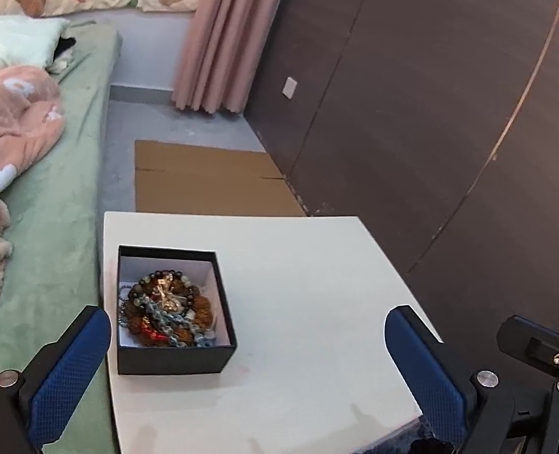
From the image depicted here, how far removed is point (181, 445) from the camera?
231 mm

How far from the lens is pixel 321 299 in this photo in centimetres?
43.1

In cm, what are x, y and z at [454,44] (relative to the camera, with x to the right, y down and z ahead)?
(50.6, -49.8, 72.4)

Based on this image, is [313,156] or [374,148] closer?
[374,148]

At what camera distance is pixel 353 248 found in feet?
1.77

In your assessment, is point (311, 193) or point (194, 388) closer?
point (194, 388)

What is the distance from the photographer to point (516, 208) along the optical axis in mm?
623

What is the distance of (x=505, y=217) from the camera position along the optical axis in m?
0.65

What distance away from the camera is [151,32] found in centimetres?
140.7

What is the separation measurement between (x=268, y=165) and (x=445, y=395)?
5.100 ft

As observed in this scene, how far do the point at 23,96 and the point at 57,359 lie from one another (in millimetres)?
635

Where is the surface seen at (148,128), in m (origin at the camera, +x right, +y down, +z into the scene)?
(-0.640, -0.486, 1.475)

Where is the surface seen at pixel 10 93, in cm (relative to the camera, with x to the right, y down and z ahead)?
(-48.3, -24.0, 40.9)

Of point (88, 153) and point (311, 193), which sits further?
point (311, 193)

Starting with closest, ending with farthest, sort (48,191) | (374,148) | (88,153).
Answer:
(48,191)
(88,153)
(374,148)

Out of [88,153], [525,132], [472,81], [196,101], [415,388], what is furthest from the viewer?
[196,101]

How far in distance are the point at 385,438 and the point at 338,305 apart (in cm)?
19.1

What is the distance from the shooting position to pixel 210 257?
346 mm

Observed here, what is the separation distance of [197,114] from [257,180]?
0.66 m

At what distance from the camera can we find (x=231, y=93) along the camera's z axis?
68.16 inches

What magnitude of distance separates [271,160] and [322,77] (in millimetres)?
515

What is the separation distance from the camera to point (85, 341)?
86mm

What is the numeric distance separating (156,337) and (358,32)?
3.964 ft
